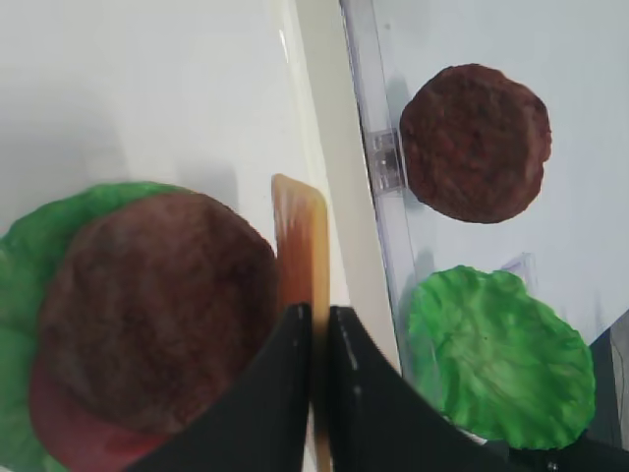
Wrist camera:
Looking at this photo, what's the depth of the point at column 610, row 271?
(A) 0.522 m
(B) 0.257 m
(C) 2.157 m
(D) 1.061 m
A

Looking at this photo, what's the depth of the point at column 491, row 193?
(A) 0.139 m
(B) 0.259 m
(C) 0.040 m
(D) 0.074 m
B

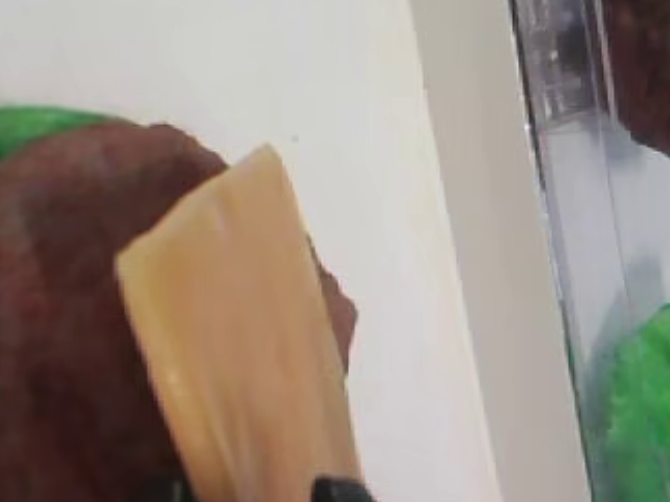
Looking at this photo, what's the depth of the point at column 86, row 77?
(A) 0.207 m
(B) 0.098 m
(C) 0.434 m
A

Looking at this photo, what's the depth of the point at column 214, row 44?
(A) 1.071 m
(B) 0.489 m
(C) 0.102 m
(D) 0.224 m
D

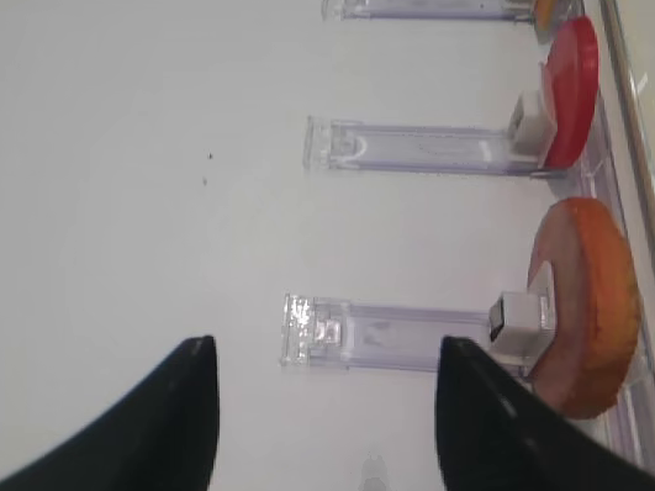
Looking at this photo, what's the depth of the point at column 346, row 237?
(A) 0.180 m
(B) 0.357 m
B

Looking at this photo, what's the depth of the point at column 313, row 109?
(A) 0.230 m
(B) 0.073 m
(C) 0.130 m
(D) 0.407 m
D

